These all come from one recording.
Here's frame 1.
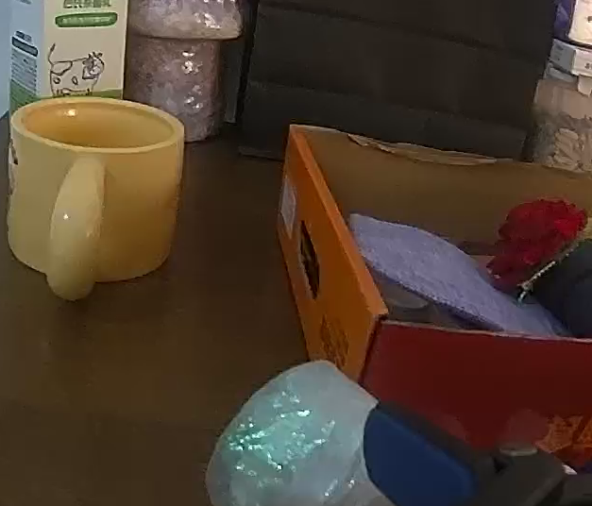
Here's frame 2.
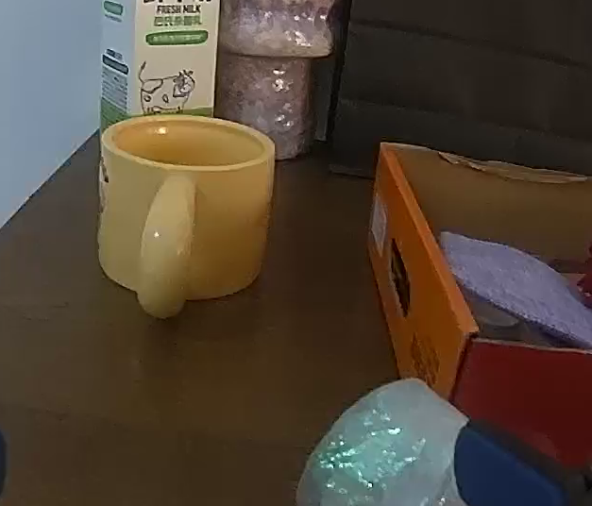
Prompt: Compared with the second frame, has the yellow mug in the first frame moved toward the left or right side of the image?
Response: left

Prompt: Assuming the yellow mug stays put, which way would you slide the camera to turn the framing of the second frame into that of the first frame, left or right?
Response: right

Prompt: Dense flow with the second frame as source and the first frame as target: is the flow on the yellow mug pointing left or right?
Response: left

